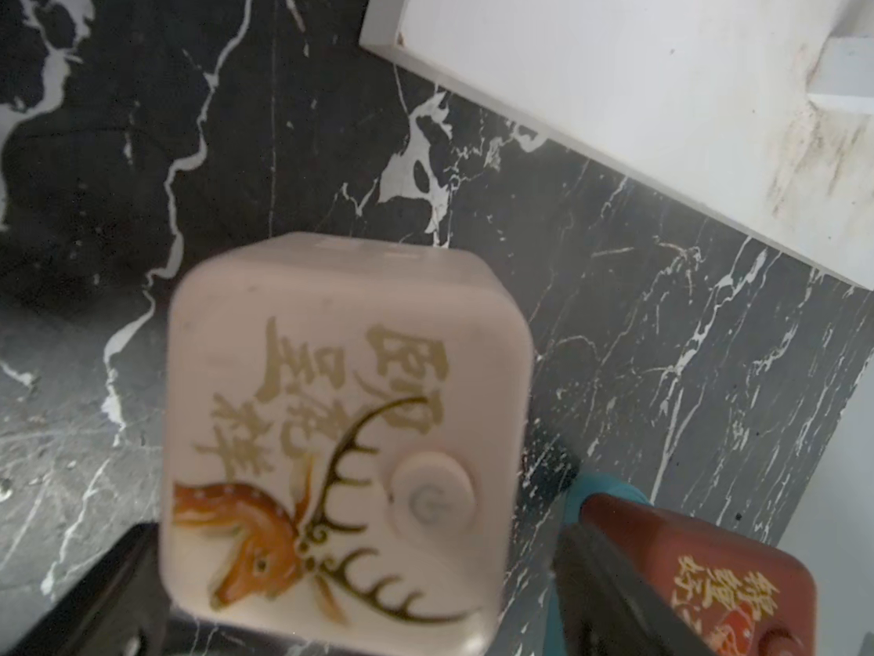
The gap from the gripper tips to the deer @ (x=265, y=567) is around 2.7 cm.
